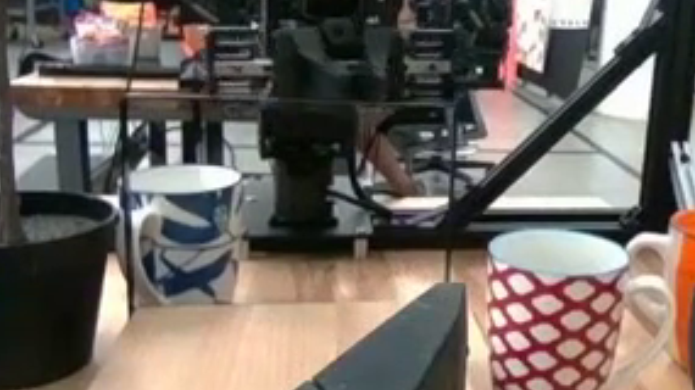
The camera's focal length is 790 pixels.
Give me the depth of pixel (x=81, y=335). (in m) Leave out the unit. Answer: 0.557
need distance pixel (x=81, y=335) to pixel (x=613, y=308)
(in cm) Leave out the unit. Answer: 34.1
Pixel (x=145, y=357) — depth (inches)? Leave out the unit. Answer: 18.6
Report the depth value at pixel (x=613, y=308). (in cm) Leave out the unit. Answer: 43.9
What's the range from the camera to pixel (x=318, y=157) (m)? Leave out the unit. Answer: 0.750
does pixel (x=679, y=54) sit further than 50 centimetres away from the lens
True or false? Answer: true
